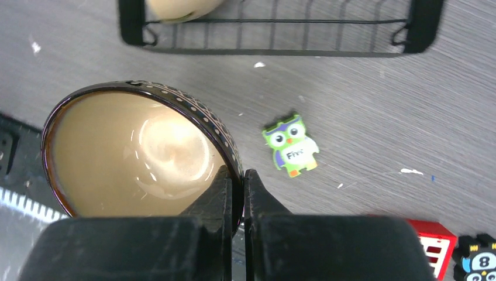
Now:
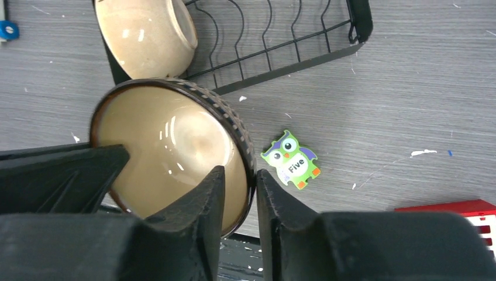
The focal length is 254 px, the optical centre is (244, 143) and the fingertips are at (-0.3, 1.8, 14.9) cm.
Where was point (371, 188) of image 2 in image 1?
[354, 191]
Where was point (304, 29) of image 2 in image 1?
[352, 11]
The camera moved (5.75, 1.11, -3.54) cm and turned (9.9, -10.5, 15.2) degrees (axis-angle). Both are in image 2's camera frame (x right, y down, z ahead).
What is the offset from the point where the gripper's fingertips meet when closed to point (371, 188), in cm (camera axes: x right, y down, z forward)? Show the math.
In image 1: (354, 191)
Lens distortion: small
With the camera's turn undone = (354, 191) rotated by (-9.9, 10.5, -15.2) degrees = (438, 203)
Disparity in x = 438 - 371 = 67 px
Pixels from centre = 438 - 244 = 194 px
Depth = (focal length × move right - pixels from centre × move ahead) / disparity = (254 × 5.75 - 194 × (-3.54)) / 67 = (1460.5 - (-686.76)) / 67 = 2147.26 / 67 = 32.0 cm
Right of the camera = (x - centre x) × depth / focal length = (371 - 244) × 32.0 / 254 = 16.0 cm
Down from the camera = (y - centre y) × depth / focal length = (188 - 143) × 32.0 / 254 = 5.7 cm
From the fingertips = (right, down, depth) - fingertips = (16.0, 5.7, 32.0) - (-0.3, 1.8, 14.9) = (16.3, 3.9, 17.1) cm
Would the fingertips close on that exact spot? no
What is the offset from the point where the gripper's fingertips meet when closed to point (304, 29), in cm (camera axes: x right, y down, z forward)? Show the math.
In image 1: (352, 11)
Lens distortion: small
With the camera's turn undone = (352, 11) rotated by (-9.9, 10.5, -15.2) degrees = (365, 25)
Disparity in x = 365 - 304 = 61 px
Pixels from centre = 365 - 244 = 121 px
Depth = (focal length × move right - pixels from centre × move ahead) / disparity = (254 × 5.75 - 121 × (-3.54)) / 61 = (1460.5 - (-428.34)) / 61 = 1888.84 / 61 = 31.0 cm
Right of the camera ≈ 7.3 cm
Down from the camera ≈ -14.1 cm
From the fingertips = (right, down, depth) - fingertips = (7.3, -14.1, 31.0) - (-0.3, 1.8, 14.9) = (7.6, -15.9, 16.1) cm
Would the fingertips close on that exact spot? no
